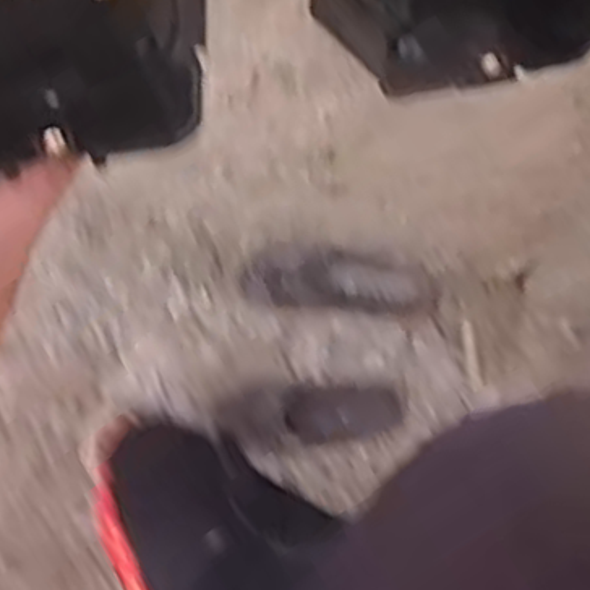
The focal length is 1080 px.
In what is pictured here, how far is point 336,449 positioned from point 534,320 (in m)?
0.317

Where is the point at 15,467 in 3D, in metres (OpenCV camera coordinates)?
(-0.378, 0.232, 1.474)

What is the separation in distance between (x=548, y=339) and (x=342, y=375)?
280 millimetres

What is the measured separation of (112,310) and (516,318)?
548 millimetres

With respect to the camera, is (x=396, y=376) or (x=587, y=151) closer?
(x=587, y=151)

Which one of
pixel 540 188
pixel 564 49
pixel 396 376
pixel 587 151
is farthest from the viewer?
pixel 396 376

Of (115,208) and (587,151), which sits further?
(115,208)

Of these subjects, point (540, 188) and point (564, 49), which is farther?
point (540, 188)

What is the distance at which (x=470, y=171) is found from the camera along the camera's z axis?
1110 millimetres

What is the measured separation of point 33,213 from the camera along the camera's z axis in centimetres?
26.0

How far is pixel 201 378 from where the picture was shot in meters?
1.471

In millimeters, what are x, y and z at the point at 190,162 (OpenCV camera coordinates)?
(-143, -180, 1460)

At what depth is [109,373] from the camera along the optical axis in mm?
1473

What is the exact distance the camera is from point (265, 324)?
1.477 meters

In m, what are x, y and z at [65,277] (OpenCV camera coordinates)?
(-0.318, -0.024, 1.489)

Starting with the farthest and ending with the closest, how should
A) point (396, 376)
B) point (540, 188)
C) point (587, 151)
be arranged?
point (396, 376) → point (540, 188) → point (587, 151)

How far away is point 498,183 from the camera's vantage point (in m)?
1.131

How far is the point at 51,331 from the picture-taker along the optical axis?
147.8cm

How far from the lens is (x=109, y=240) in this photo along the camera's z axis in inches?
58.48

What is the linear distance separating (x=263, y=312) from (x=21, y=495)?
40.8 centimetres

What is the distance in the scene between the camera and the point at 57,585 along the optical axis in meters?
1.466

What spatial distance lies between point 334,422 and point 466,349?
0.203 m

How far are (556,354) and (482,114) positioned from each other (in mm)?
561
